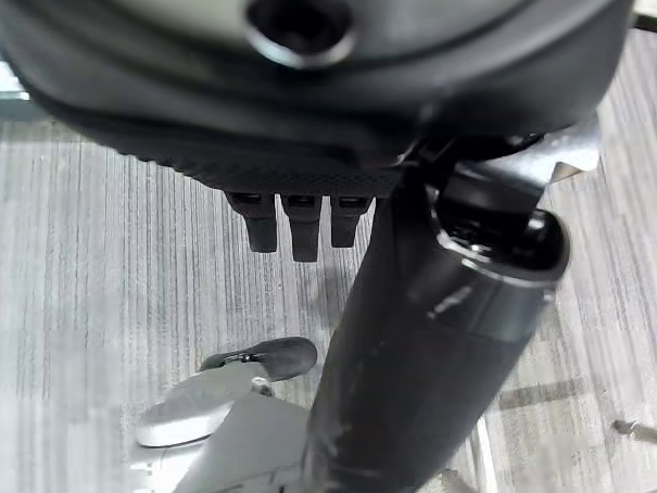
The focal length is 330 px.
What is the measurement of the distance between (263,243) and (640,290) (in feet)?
2.741

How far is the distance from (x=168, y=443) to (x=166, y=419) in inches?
0.63

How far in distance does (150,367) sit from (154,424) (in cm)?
32.9

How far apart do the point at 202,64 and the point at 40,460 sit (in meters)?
0.682

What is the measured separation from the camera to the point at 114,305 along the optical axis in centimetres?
53.6

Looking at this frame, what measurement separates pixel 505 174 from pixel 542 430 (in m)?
0.736

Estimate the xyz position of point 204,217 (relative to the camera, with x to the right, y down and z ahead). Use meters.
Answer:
(-0.213, -0.049, 0.581)

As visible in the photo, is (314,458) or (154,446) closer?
(314,458)

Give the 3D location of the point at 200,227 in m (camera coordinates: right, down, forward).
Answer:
(-0.219, -0.032, 0.578)

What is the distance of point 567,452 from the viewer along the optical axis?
1.920 feet

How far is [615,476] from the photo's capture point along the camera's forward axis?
22.92 inches

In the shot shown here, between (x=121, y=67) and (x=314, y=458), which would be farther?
(x=314, y=458)

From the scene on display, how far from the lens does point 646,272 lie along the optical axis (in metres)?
0.652

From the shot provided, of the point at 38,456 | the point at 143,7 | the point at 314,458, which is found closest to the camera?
the point at 143,7

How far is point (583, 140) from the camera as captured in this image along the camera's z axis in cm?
6.1

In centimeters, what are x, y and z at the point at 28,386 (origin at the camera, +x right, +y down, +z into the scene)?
(-44.6, 20.8, 50.1)

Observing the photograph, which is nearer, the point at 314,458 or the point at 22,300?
the point at 314,458

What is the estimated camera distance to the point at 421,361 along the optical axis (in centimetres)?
7.2

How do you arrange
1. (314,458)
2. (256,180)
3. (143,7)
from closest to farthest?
(143,7)
(256,180)
(314,458)

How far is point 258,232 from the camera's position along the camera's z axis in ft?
0.478

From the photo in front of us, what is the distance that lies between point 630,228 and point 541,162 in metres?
0.845

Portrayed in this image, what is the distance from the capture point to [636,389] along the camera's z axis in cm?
61.2

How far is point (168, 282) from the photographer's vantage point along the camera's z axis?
21.73 inches
